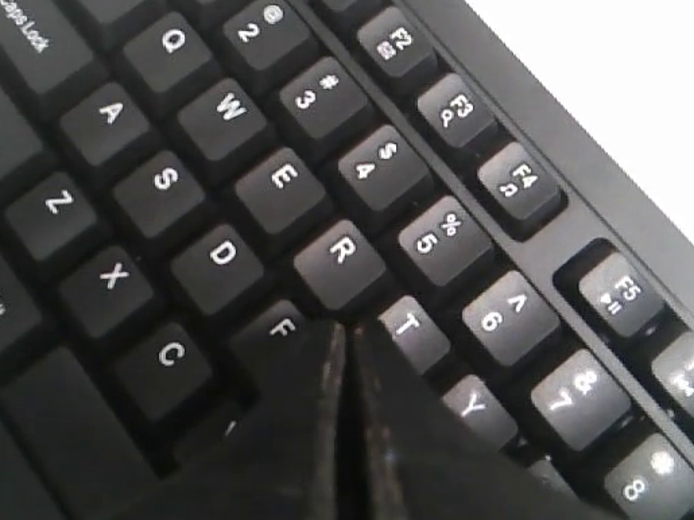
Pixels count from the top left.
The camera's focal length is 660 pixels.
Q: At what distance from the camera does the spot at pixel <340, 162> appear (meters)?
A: 0.13 meters
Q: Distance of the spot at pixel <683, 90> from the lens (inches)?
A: 6 inches
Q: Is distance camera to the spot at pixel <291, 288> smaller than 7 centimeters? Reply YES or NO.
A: NO
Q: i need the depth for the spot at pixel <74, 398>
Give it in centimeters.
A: 13 centimeters
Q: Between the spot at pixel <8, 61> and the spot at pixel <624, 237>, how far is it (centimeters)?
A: 13 centimeters
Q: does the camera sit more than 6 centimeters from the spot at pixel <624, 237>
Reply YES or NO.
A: YES
